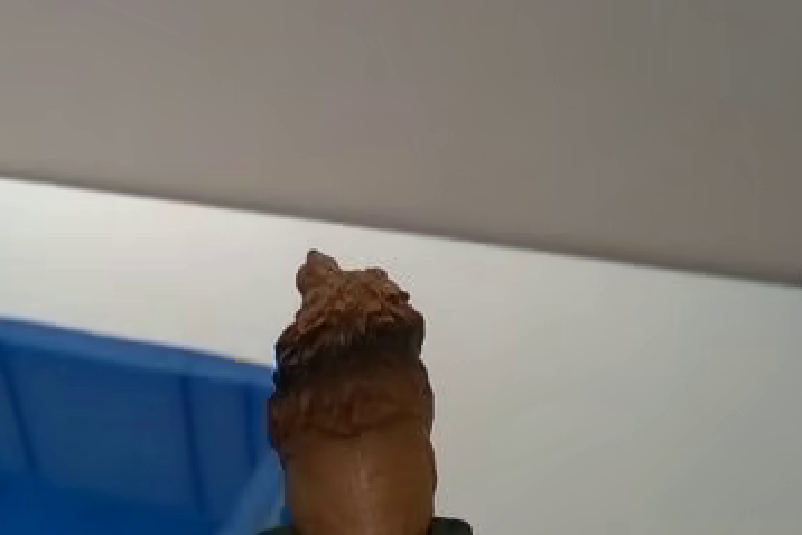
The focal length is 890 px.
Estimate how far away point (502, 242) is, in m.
0.54
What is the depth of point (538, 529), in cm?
34.7
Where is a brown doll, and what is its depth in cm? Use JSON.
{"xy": [350, 410], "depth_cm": 16.9}
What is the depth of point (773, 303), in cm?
47.5
